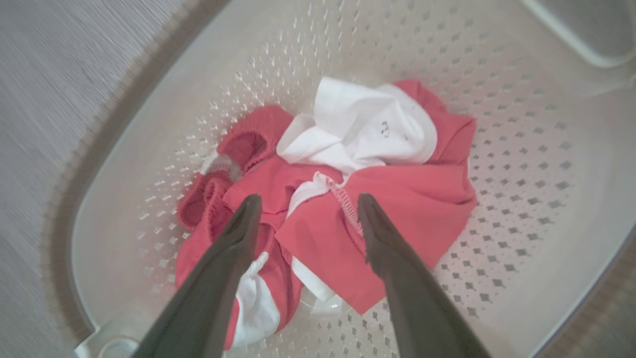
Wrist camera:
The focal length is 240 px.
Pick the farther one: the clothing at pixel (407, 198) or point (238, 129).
point (238, 129)
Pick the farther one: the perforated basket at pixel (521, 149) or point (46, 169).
point (46, 169)
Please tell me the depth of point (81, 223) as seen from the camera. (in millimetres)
124 mm
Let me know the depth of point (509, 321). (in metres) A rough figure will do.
0.13 m
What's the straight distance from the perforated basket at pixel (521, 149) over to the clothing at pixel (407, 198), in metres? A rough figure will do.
0.09 m
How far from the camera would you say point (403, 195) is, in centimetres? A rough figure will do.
16 cm
